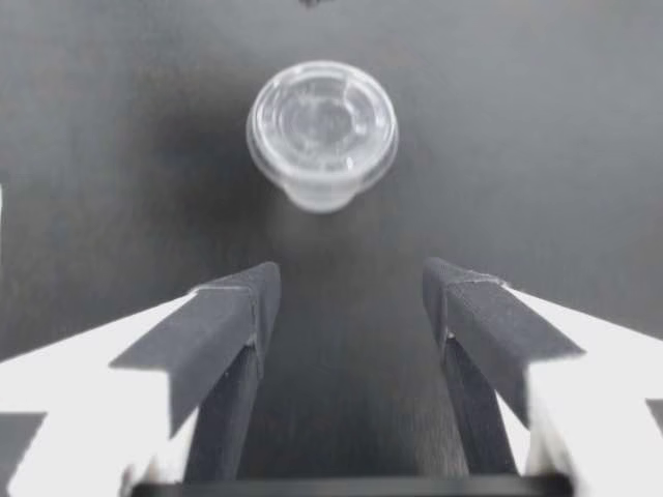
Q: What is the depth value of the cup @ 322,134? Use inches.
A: About 7.9 in from the camera.
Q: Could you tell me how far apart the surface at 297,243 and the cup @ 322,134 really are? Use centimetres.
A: Just about 3.7 cm.
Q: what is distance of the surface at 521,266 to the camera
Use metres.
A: Somewhere near 0.214 m.
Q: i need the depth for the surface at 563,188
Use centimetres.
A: Roughly 22.7 cm.
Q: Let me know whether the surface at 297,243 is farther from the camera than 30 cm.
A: no
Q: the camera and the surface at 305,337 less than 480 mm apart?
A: yes
